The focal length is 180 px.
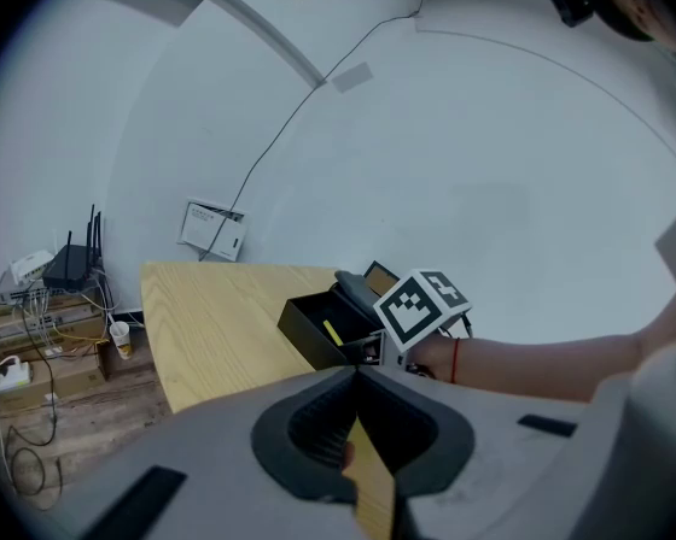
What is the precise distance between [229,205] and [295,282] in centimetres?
66.1

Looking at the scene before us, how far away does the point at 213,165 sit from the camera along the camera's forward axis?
2.110 ft

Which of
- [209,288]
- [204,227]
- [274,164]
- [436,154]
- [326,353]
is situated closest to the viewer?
[326,353]

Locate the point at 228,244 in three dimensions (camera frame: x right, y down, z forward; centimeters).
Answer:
(-51.2, -12.2, 79.0)

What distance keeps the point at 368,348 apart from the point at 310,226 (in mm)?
649

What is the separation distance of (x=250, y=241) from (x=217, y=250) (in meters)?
0.188

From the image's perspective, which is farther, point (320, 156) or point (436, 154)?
point (320, 156)

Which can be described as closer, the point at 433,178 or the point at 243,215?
the point at 433,178

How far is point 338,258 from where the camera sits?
0.718 metres

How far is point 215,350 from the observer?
19.2 centimetres

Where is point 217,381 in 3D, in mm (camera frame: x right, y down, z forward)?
(-131, 119, 160)

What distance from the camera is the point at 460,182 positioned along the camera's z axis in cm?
49.0

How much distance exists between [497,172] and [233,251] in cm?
110.0

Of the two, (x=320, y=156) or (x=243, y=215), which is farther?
(x=243, y=215)

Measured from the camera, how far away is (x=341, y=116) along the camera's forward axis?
0.709 m

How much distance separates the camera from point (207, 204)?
2.369ft

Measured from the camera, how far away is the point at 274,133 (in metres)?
0.733

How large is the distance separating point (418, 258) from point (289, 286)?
1.362ft

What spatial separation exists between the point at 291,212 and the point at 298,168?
22.6 centimetres

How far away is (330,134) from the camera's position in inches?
28.96

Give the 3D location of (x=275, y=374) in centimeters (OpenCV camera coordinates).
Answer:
(-8.1, 13.2, 20.8)

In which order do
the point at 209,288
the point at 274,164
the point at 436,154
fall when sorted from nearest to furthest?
the point at 209,288
the point at 436,154
the point at 274,164

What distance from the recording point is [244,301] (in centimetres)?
29.6
